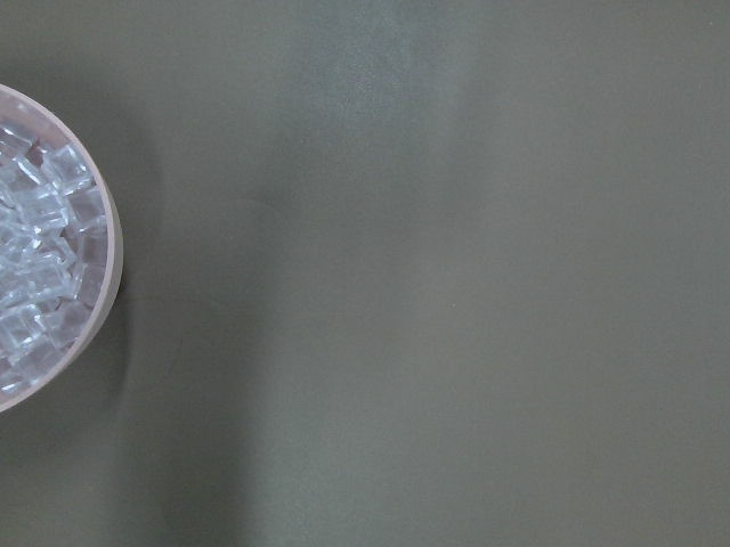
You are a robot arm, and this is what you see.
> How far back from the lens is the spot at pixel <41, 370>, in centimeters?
about 31.4 cm
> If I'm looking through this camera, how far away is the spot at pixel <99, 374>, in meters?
about 0.382 m
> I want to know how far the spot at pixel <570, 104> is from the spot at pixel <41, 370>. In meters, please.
about 0.431 m
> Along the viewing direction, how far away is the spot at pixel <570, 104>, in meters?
about 0.436 m
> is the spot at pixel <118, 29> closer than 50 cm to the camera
yes
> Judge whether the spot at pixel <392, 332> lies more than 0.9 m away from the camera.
no
